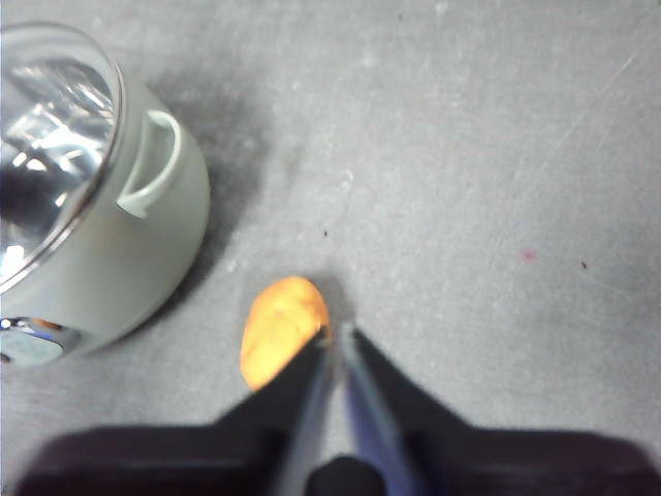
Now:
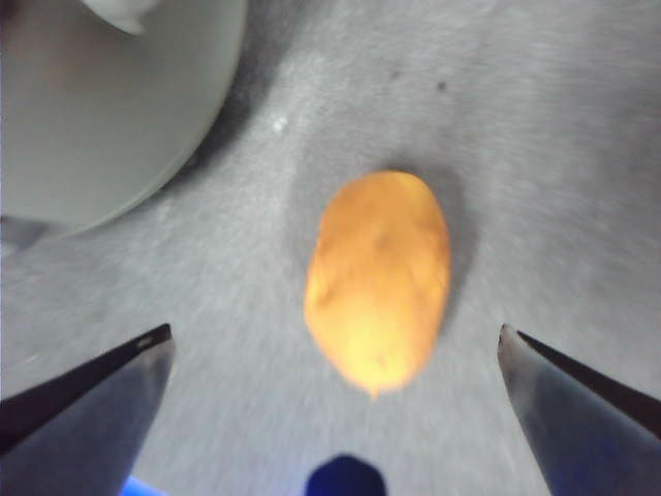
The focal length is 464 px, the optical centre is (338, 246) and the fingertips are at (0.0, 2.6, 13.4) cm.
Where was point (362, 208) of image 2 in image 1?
[271, 297]
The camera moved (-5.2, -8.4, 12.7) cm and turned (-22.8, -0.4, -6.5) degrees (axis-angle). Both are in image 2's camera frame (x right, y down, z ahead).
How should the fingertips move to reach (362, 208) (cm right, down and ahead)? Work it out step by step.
Same point in image 1: (271, 297)
Lens distortion: small
Corrected for the turn = (271, 297) rotated by (22.8, 0.4, 6.5) degrees = (277, 100)
Shift in y = 100 - 208 = -108 px
Pixels from centre = 100 - 246 = -146 px
Depth = (focal length * move down - pixels from centre * move ahead) / shift = (464 * (-8.4) - (-146) * 12.7) / (-108) = (-3897.6 - (-1854.2)) / (-108) = -2043.4 / (-108) = 18.9 cm
Right of the camera = (x - centre x) * depth / focal length = (362 - 338) * 18.9 / 464 = 1.0 cm
Down from the camera = (y - centre y) * depth / focal length = (208 - 246) * 18.9 / 464 = -1.5 cm
Offset = (right, down, depth) - fingertips = (1.0, -1.5, 18.9) - (0.0, 2.6, 13.4) = (1.0, -4.1, 5.5) cm
Between the fingers? no
